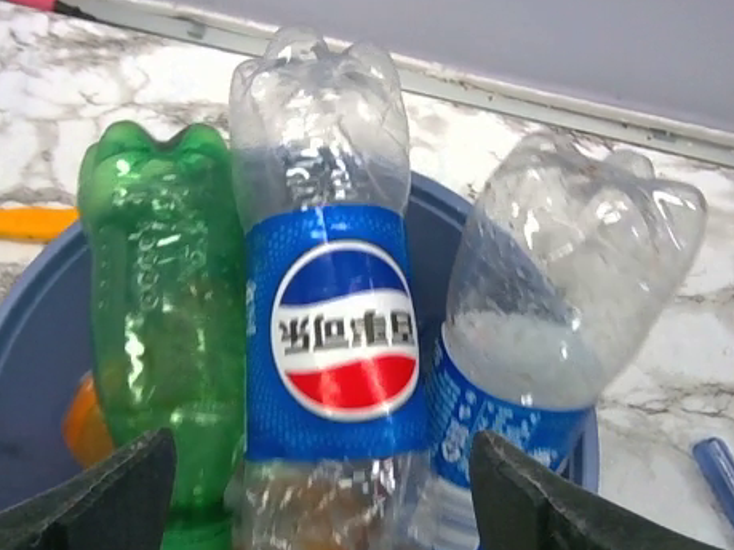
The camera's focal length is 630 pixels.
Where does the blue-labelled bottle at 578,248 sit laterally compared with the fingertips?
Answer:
6.5cm right.
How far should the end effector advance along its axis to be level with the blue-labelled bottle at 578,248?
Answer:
4.4cm.
